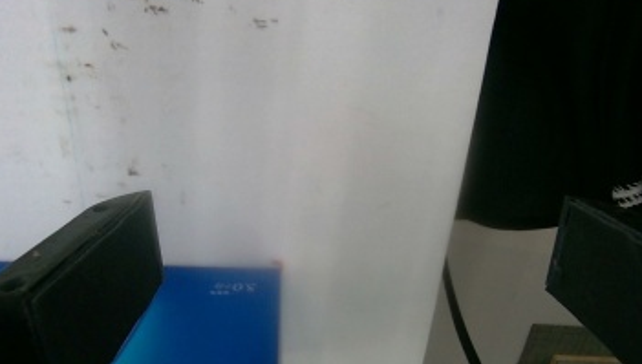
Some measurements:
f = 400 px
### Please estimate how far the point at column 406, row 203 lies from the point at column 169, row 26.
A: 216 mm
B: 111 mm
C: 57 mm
A

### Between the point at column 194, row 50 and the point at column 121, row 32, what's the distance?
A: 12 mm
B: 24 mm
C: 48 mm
C

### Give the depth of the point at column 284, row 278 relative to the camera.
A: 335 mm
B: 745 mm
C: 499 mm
A

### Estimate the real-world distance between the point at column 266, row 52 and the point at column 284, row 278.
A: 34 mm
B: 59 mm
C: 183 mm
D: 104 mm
C

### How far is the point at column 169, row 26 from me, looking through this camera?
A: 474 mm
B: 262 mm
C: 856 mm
B

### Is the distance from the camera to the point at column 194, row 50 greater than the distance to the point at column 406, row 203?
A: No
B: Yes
A

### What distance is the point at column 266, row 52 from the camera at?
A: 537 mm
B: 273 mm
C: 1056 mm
B

